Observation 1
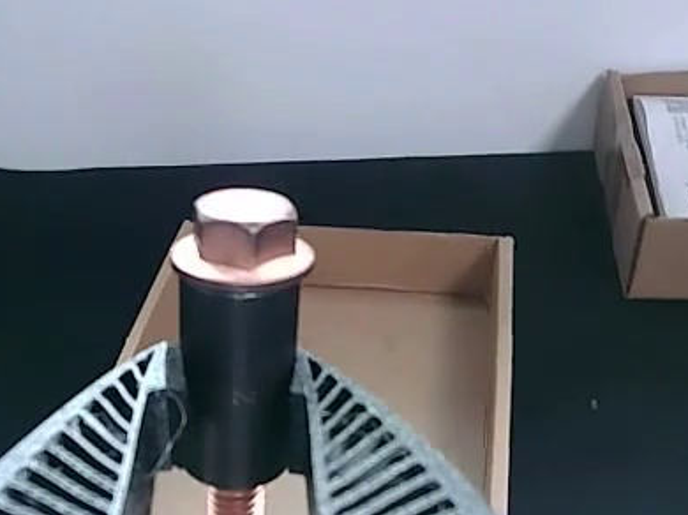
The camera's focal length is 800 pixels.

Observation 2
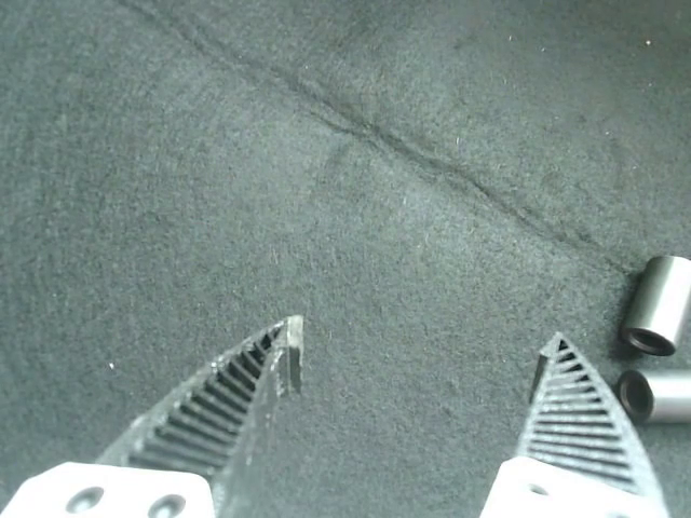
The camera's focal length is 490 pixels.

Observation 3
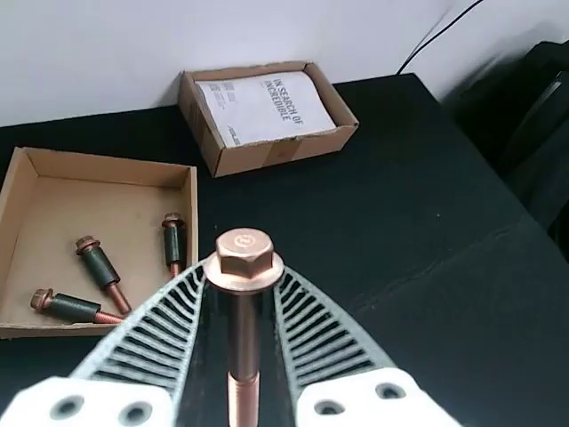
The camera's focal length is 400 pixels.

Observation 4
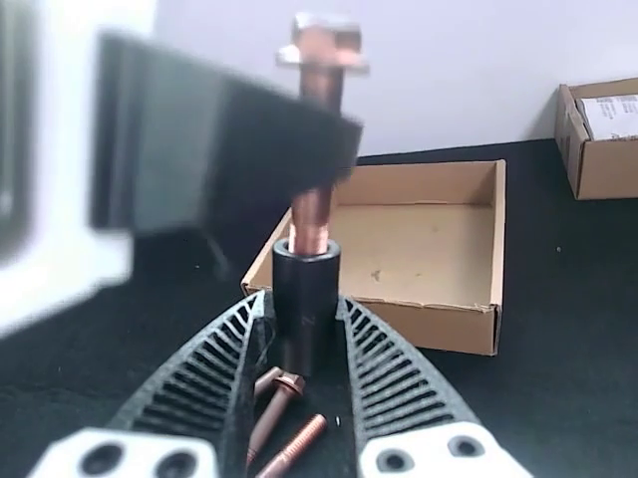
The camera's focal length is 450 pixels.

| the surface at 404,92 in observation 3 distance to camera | 694 millimeters |
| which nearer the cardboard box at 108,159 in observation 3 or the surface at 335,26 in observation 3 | the cardboard box at 108,159 in observation 3 |
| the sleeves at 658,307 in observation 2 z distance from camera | 177 millimeters |
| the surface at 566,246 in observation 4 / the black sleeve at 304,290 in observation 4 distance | 264 millimeters |
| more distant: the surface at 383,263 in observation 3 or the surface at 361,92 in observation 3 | the surface at 361,92 in observation 3 |
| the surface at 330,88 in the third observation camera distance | 560 millimeters |
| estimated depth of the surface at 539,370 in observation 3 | 468 millimeters |
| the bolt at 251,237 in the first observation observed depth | 117 millimeters |
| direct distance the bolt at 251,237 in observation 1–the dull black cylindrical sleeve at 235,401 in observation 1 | 27 millimeters |
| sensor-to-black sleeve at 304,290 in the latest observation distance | 122 millimeters |
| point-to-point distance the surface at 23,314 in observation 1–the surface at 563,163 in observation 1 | 307 millimeters |
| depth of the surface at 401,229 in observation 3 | 522 millimeters |
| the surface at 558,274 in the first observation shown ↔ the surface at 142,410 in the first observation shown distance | 310 millimeters |
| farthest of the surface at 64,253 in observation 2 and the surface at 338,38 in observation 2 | the surface at 338,38 in observation 2 |
